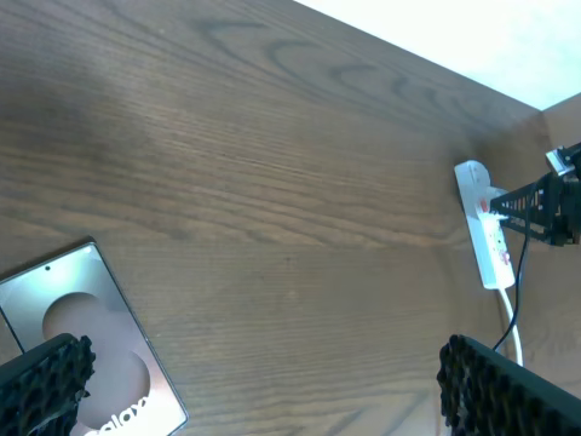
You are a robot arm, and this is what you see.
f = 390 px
1. Quick one: depth of pixel (191, 52)? A rough figure will do. Reply in plain English.
Looking through the camera, pixel (191, 52) is about 42cm away.
2. i need the depth for pixel (373, 284)
A rough figure will do. Reply in plain English.
From where the picture was taken, pixel (373, 284) is about 49cm away.
3. From the camera, how far is pixel (282, 67)? A rough figure will do. Reply in plain English.
The range from the camera to pixel (282, 67) is 50cm.
4. does pixel (502, 418) sit closer to the lens than pixel (90, 280) does
Yes.
5. Which is the closer of the two, pixel (467, 170) or pixel (303, 50)? Reply in plain English.
Of pixel (467, 170) and pixel (303, 50), the lower depth value goes to pixel (303, 50).
6. Estimate the distance that separates pixel (191, 52) and pixel (90, 280). A rough figure will do. Reply in plain English.
The Euclidean distance from pixel (191, 52) to pixel (90, 280) measures 27cm.
7. Tell me how far it is between pixel (303, 50) and pixel (282, 67). A rough figure will do. Reply in plain English.
Straight-line distance, pixel (303, 50) to pixel (282, 67): 6cm.
